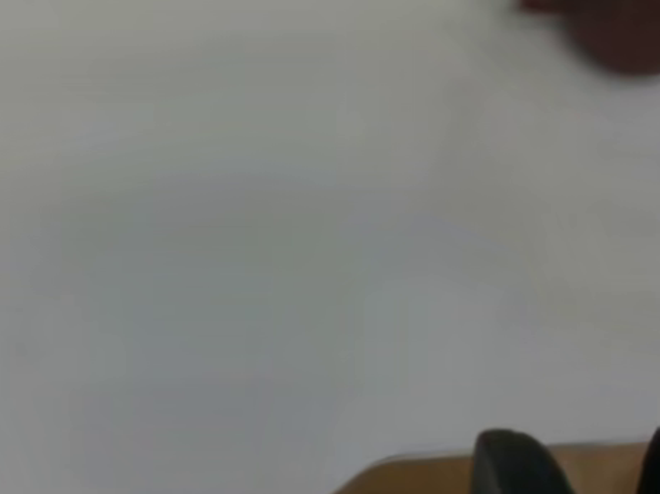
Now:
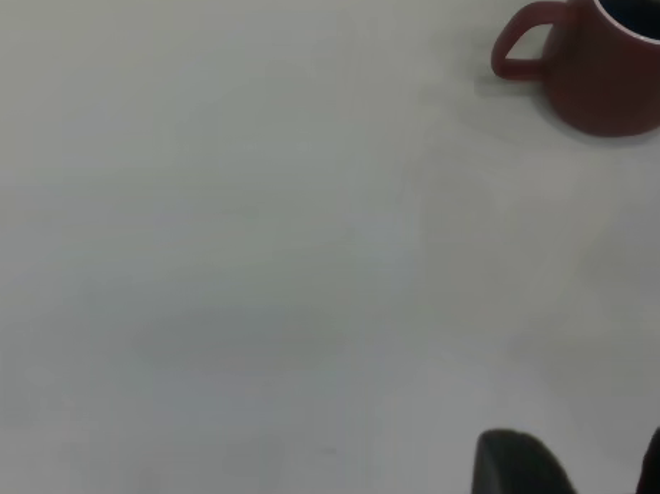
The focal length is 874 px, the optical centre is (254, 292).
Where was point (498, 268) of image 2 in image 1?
[508, 209]
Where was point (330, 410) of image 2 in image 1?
[334, 347]
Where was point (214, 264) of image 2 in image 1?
[225, 197]
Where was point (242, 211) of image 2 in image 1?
[255, 142]
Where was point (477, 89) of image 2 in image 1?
[499, 19]
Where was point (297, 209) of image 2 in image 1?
[309, 142]
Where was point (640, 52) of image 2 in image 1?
out of view
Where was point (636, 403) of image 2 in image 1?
[633, 348]
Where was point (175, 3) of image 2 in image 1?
out of view
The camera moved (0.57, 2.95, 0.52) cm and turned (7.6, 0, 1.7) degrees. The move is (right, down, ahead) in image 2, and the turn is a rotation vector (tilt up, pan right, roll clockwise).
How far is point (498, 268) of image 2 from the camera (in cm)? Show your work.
Match in image 1: (508, 209)
Lens distortion: small
Without the rotation = (508, 209) rotated by (-7.6, 0, -1.7) degrees = (506, 318)
Disparity in y = 318 − 268 = 50 px
Pixels from centre = 318 − 292 = 26 px
Depth = (focal length × move down − pixels from centre × move ahead) ÷ disparity = (874 × 2.95 − 26 × 0.52) ÷ 50 = (2578.3 − 13.52) ÷ 50 = 2564.78 ÷ 50 = 51.3 cm
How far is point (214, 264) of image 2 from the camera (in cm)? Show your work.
Match in image 1: (225, 197)
Lens distortion: small
Without the rotation = (225, 197) rotated by (-7.6, 0, -1.7) degrees = (224, 314)
Disparity in y = 314 − 264 = 50 px
Pixels from centre = 314 − 292 = 22 px
Depth = (focal length × move down − pixels from centre × move ahead) ÷ disparity = (874 × 2.95 − 22 × 0.52) ÷ 50 = (2578.3 − 11.44) ÷ 50 = 2566.86 ÷ 50 = 51.3 cm
